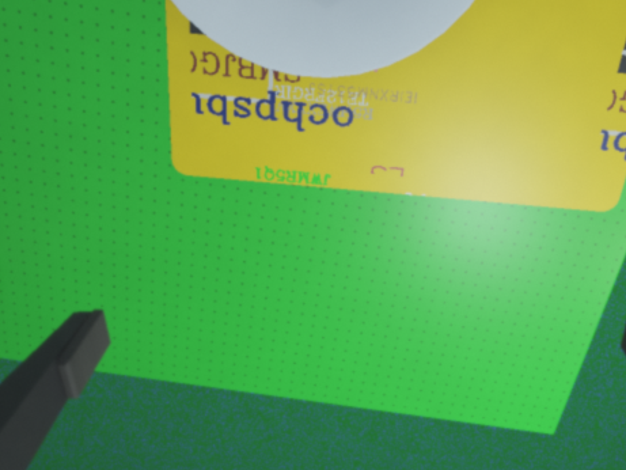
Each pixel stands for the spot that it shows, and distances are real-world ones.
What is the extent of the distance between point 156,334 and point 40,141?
0.178 meters

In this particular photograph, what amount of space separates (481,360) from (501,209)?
139mm

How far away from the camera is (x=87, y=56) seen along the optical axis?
40.5 centimetres

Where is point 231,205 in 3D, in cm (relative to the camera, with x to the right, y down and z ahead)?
(-6.0, -2.2, 44.7)

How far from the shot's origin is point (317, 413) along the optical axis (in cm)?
133.4

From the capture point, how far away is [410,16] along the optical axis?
0.363 m

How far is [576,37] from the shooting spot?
37.2cm

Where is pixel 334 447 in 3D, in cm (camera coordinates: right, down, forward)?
(5.1, 48.5, 137.6)

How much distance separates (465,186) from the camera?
1.394ft

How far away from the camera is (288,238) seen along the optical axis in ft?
1.495

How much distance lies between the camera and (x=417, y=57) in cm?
38.7

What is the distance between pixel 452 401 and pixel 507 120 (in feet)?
0.828

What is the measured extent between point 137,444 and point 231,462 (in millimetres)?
218

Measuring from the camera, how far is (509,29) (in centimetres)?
37.4

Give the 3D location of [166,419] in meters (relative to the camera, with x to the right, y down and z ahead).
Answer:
(-0.327, 0.411, 1.371)

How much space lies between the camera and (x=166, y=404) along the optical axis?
135.2 centimetres
